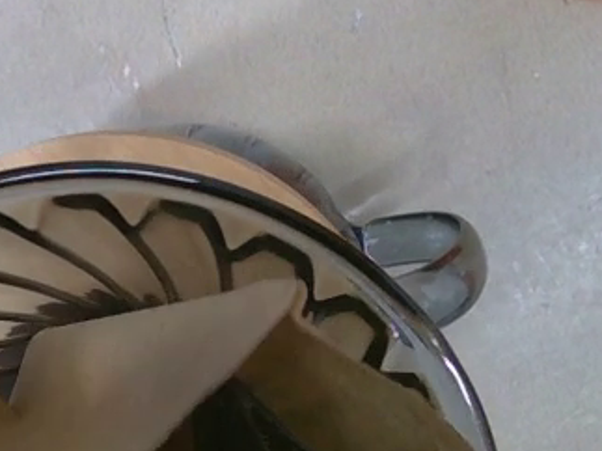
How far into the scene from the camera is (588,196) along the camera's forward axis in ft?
0.883

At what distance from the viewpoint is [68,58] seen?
25.4 cm

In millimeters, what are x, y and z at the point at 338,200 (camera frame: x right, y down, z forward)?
(11, -8, 266)

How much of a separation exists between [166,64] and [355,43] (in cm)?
5.9

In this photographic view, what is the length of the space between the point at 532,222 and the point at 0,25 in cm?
18.2

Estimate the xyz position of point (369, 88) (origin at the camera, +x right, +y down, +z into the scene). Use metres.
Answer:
(0.020, -0.042, 0.260)

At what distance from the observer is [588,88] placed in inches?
10.35

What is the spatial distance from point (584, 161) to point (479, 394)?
0.082 m

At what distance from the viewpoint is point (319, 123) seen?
26.1 centimetres

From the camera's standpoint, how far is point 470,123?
26.3 centimetres

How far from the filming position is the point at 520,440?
0.285m

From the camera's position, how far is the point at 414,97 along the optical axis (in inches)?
10.28

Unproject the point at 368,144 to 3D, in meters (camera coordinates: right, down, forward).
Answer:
(0.020, -0.025, 0.263)

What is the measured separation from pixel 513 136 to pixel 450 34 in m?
0.037

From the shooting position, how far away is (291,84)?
0.259 m

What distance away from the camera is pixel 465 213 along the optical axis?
0.269m
